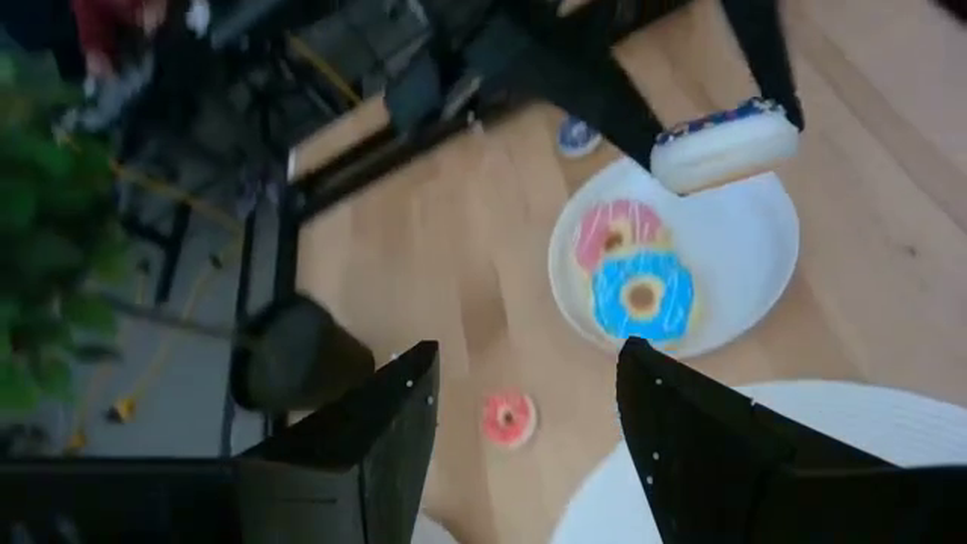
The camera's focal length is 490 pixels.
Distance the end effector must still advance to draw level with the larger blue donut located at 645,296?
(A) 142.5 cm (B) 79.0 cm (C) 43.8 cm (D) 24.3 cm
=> D
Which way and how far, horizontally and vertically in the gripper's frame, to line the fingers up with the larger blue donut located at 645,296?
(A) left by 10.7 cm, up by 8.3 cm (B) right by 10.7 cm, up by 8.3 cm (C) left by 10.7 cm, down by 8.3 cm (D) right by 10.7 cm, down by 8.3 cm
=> D
